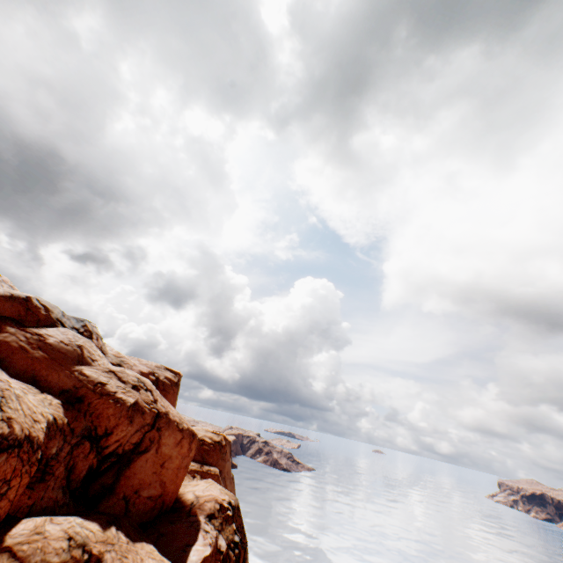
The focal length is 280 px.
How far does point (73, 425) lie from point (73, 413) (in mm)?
940

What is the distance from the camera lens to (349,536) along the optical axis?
7238 centimetres

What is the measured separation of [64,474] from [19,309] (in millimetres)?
15155

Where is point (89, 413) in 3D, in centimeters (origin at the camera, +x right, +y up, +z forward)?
(-1610, -1109, 2358)

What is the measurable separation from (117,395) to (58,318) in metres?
10.9

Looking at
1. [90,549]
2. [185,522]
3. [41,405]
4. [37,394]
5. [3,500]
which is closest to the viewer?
[3,500]

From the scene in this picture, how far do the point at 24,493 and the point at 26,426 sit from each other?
4.41 metres

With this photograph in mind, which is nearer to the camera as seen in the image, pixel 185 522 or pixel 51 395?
pixel 51 395

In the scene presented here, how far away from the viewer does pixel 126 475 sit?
2612 cm

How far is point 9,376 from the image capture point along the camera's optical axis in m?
20.8

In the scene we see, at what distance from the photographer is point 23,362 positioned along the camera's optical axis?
22516mm

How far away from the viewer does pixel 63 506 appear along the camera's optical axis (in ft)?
63.3

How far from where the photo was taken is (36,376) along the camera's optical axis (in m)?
22.6

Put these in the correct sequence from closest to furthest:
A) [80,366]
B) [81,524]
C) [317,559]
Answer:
[81,524] < [80,366] < [317,559]

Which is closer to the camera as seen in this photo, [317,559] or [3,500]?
[3,500]

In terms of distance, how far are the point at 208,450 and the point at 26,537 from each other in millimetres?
37112

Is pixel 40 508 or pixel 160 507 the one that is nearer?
pixel 40 508

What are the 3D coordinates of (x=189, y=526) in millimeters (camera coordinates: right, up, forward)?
(-8884, -23675, 27203)

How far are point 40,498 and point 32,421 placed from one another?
525 cm

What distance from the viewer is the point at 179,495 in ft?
106

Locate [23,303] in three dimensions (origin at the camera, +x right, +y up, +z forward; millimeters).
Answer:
(-24019, -2087, 26188)

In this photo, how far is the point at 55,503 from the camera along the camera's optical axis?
18.7 m

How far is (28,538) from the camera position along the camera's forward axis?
48.3 feet
